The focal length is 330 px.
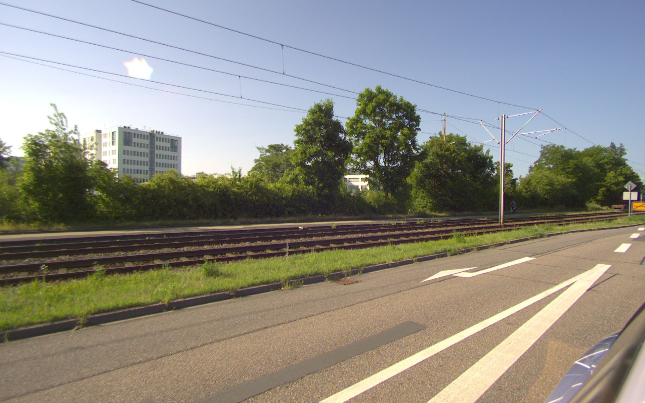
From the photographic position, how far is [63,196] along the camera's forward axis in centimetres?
1691

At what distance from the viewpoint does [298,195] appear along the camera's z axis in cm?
2556

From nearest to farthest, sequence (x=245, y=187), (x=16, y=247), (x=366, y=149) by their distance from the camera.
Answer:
1. (x=16, y=247)
2. (x=245, y=187)
3. (x=366, y=149)

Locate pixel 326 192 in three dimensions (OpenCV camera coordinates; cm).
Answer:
(66, -35, 2661)

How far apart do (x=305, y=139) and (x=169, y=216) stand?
11264 millimetres

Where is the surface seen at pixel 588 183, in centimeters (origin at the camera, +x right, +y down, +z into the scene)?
(5200, -260, 6412)

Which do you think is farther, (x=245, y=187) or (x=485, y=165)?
(x=485, y=165)

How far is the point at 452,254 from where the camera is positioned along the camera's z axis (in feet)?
31.7

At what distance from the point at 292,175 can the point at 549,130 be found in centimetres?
1785

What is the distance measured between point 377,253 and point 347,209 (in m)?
19.6

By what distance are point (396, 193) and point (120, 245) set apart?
24.8 metres

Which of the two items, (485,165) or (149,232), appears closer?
(149,232)

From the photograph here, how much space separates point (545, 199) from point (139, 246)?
61.4 m

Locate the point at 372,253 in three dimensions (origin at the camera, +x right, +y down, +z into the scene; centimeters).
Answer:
(143, 140, 878)

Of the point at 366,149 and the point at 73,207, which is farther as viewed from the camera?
the point at 366,149

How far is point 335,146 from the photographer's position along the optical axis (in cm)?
2602

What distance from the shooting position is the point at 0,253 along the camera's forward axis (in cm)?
978

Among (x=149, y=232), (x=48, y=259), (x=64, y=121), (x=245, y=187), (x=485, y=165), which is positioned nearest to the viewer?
(x=48, y=259)

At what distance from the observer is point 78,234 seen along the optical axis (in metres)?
13.8

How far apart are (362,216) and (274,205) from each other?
793 cm

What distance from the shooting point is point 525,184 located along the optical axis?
50.3 m

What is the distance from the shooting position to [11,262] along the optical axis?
8.30 metres

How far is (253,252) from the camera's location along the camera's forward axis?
10.6m
